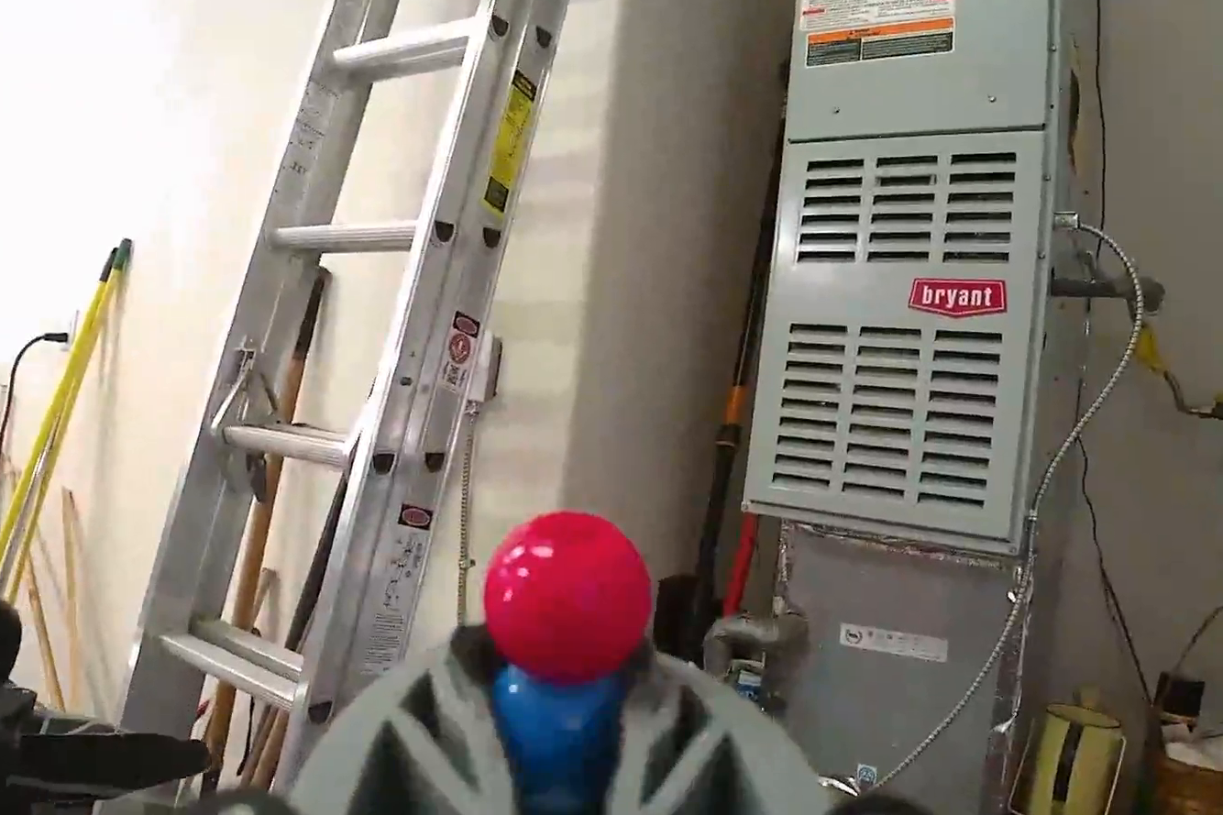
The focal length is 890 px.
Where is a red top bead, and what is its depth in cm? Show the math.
Position in the image: (563, 581)
Endpoints: (567, 512), (567, 684)
Span in pixels = 684 - 512 = 172 px
Real span ≈ 2.0 cm
Distance = focal length × real span / span in pixels = 890 × 2.0 / 172 = 10.3 cm
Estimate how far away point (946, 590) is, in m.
1.195
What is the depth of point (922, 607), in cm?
121.3
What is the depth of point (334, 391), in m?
1.664
